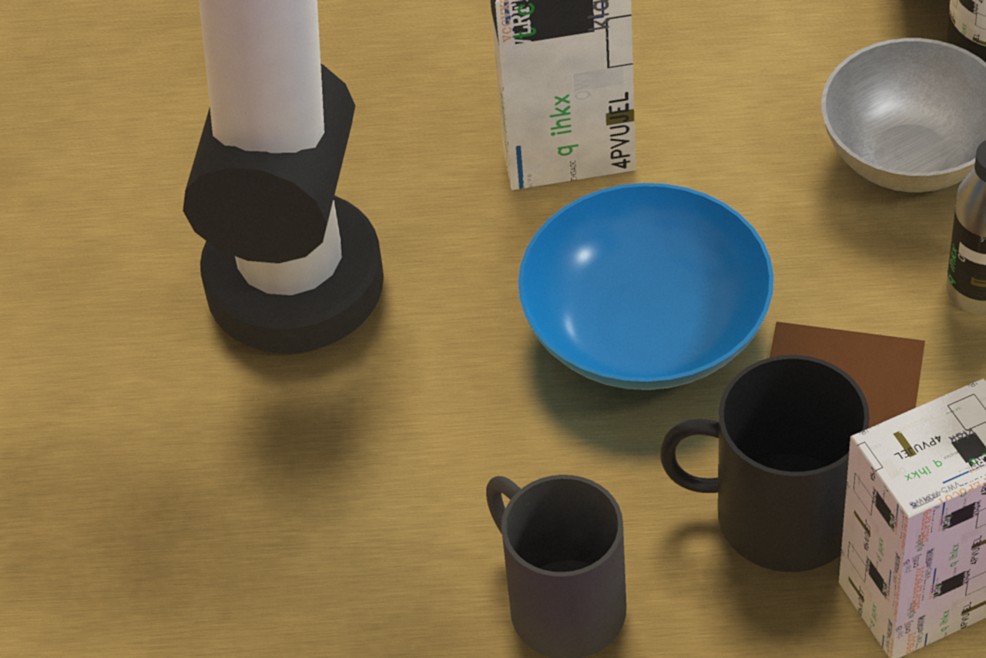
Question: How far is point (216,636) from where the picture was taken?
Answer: Approx. 5.4 feet.

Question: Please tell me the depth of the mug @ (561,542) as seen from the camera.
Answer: Approx. 5.4 feet.

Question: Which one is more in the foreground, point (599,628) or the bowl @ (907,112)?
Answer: Point (599,628).

